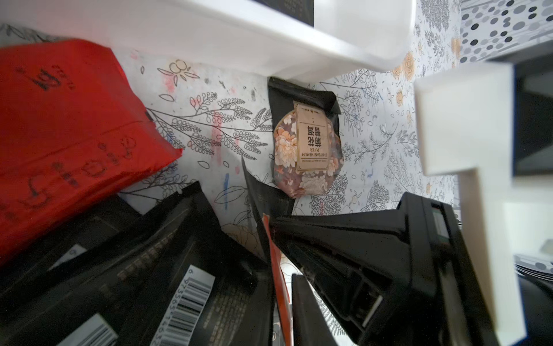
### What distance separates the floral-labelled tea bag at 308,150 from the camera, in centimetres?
In this image, the depth of the floral-labelled tea bag at 308,150 is roughly 15.2 cm.

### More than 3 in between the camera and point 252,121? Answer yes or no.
yes

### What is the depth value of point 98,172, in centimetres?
Seen from the camera, point 98,172 lies at a depth of 6.8 cm.

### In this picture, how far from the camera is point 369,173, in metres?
In this image, the depth of point 369,173 is roughly 0.223 m.

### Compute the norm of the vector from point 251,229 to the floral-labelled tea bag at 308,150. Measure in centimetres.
A string stretched from point 251,229 to the floral-labelled tea bag at 308,150 would measure 7.1 cm.

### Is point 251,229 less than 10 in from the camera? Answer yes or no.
yes

